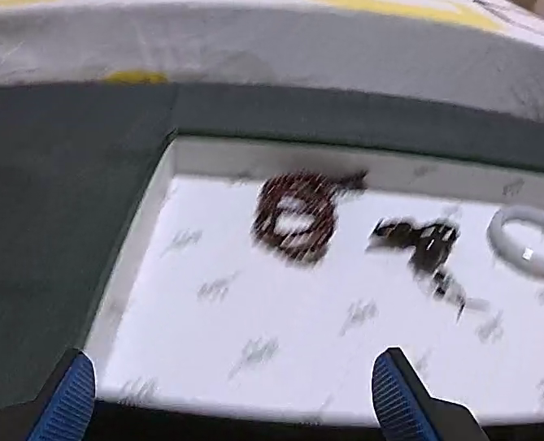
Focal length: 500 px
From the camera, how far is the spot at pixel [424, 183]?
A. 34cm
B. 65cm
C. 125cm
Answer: A
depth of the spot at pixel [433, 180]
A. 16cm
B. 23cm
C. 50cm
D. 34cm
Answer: D
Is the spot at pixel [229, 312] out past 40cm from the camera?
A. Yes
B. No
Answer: B
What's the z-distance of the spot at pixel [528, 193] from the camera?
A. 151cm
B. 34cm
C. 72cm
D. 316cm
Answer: B
